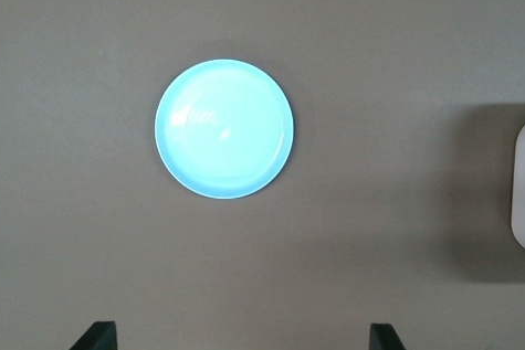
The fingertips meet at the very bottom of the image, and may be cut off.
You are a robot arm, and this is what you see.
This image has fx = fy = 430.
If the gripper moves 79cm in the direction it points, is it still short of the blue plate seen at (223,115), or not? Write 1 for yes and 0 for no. 0
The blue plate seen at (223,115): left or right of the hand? left
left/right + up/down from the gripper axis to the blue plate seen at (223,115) 5.3cm left, 12.1cm up
